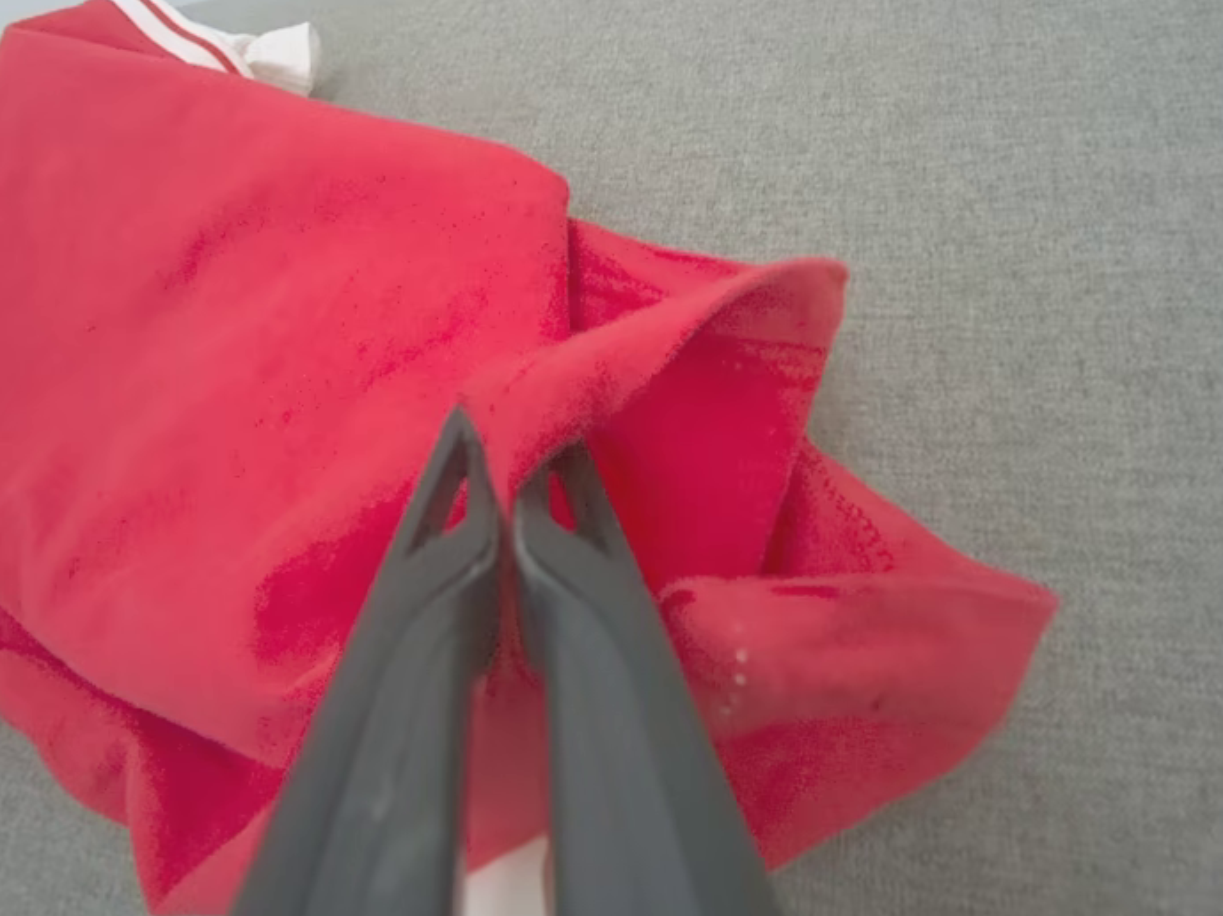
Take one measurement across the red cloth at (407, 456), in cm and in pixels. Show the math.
Real size ≈ 16.4 cm
Opposite edges: (132, 830), (579, 223)
Size in the image = √((579 - 132)² + (830 - 223)²) = 754 px
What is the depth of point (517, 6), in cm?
33.9
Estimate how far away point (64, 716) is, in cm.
19.4
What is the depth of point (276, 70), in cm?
30.8
